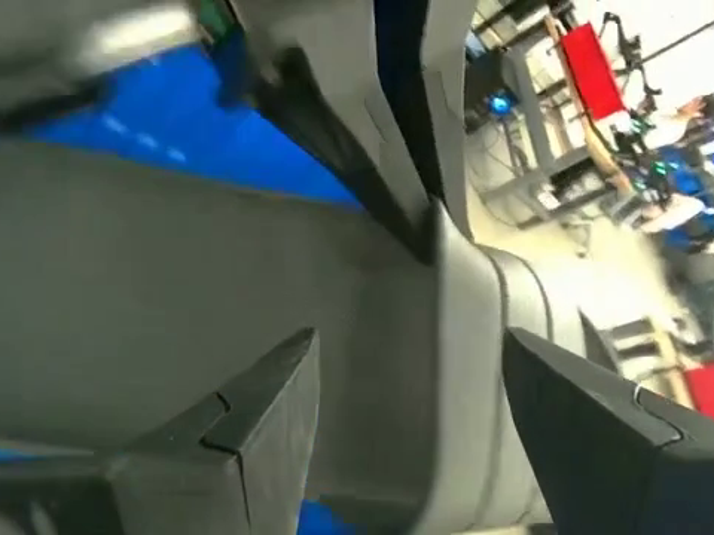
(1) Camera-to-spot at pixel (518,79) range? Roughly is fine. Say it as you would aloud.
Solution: three hundred forty-one centimetres
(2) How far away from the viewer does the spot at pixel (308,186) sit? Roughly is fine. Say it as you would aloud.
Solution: fifty-five centimetres
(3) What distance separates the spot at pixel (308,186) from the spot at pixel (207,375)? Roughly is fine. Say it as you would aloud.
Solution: forty-five centimetres
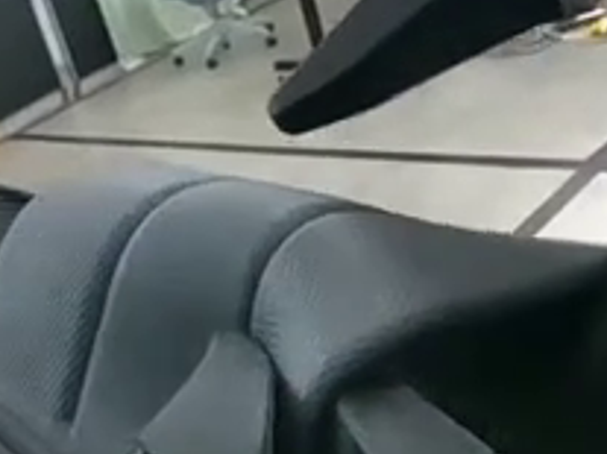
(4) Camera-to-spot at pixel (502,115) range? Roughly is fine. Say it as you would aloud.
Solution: three hundred fifty-seven centimetres
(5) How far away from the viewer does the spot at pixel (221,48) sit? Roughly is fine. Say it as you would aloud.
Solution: five hundred forty-one centimetres
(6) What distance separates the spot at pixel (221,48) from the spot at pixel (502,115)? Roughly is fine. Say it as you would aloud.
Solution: two hundred twenty-eight centimetres
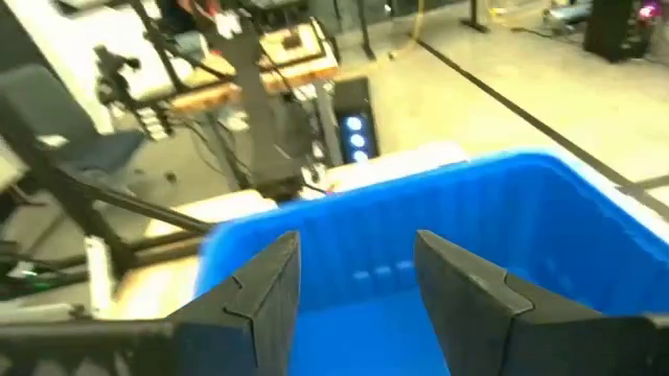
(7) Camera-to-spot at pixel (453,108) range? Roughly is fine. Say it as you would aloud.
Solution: two hundred seventy centimetres
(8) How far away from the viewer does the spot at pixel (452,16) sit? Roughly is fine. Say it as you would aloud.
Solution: four hundred sixty centimetres
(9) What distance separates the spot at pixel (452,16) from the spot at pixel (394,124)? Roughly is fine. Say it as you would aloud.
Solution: two hundred eighty-eight centimetres
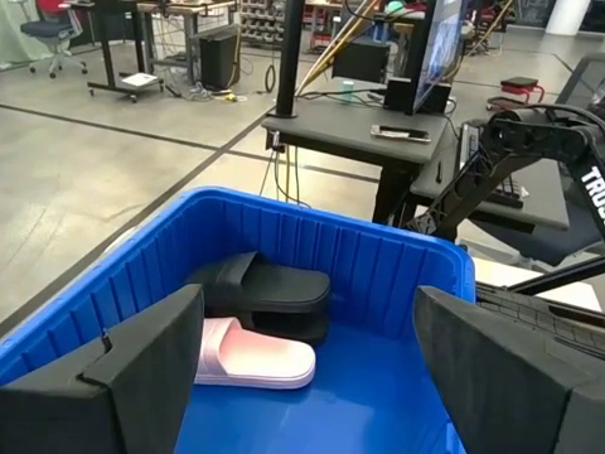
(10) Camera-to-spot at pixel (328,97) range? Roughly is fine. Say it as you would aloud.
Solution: one hundred twenty-nine centimetres
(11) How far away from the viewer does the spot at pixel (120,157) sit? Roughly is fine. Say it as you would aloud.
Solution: three hundred two centimetres
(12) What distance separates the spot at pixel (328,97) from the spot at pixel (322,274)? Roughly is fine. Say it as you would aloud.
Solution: eighty centimetres
